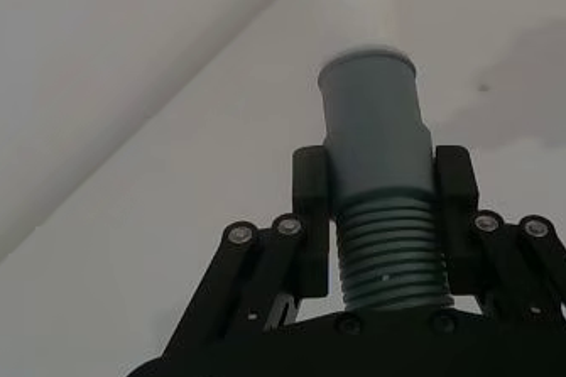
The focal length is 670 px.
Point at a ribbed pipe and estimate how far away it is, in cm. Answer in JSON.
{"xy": [374, 132], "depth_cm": 15.6}
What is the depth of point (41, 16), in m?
0.328
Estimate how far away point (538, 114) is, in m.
0.336
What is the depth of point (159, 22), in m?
0.395
